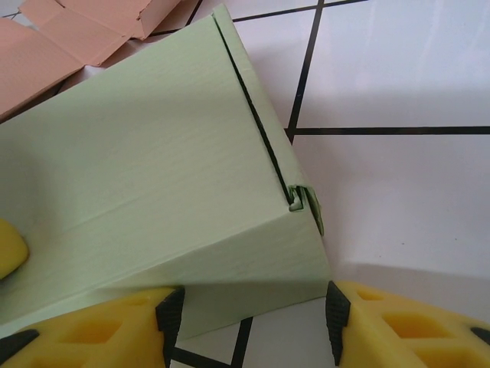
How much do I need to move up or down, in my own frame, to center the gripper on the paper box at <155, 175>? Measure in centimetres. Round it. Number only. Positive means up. 3
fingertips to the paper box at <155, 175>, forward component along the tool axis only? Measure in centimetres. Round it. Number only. 2
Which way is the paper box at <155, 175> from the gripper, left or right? left
